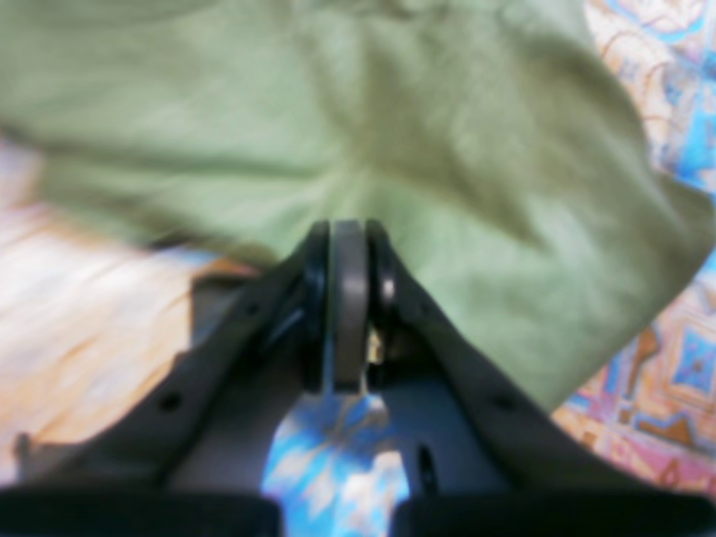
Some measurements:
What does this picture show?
A dark gripper is held over a piece of green fabric lying on a colourful patterned surface.
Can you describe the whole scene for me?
A blurry close-up looks past the dark jaws of a gripper at a rumpled green cloth. The cloth is spread over a surface with an ornate pattern in blue, white and orange-brown tones. Bright light washes out part of the surface on the left.
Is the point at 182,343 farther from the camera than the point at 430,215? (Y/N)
N.
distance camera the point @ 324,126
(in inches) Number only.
6
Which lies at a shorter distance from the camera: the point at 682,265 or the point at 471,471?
point at 471,471
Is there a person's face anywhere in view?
No, there isn't.
